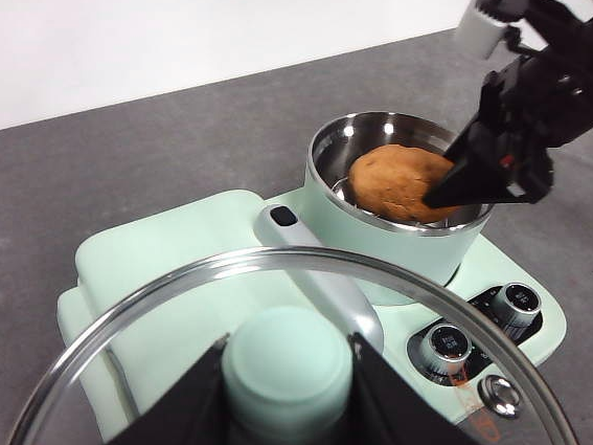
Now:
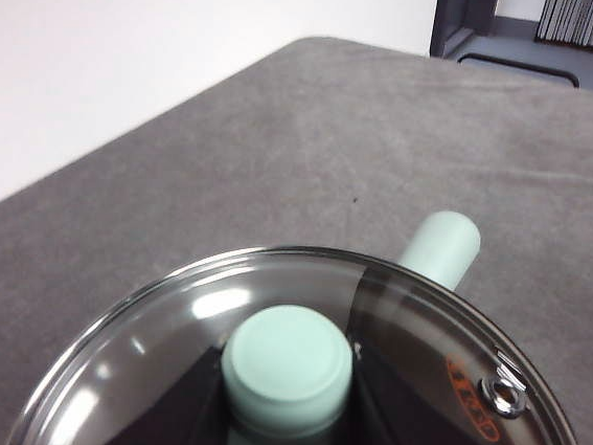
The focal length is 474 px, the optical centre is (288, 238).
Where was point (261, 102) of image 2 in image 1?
[426, 62]
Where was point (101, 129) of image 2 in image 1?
[317, 49]
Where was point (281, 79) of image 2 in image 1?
[446, 50]
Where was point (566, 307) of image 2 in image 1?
[569, 232]
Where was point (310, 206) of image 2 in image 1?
hidden
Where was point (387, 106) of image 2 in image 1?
hidden
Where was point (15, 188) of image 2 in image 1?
[260, 70]
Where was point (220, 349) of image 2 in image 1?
on the gripper
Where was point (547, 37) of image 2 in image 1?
out of view
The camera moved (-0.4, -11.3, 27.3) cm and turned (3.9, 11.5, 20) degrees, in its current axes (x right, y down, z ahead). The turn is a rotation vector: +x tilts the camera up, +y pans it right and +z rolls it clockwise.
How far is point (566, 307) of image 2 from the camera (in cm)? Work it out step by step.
Match in image 1: (569, 232)
Lens distortion: small
Corrected for the turn = (569, 232) rotated by (-3.9, -11.5, -20) degrees = (442, 191)
Shift in x = 442 - 566 = -124 px
Pixels from centre = 442 - 288 = 154 px
Depth = (focal length * move right - pixels from centre * move ahead) / shift = (474 * (-0.4) - 154 * 27.3) / (-124) = (-189.6 - 4204.2) / (-124) = -4393.8 / (-124) = 35.4 cm
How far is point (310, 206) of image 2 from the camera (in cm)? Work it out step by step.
Match in image 1: hidden, so can't triangulate
Depth by eye ≈ 44.8 cm
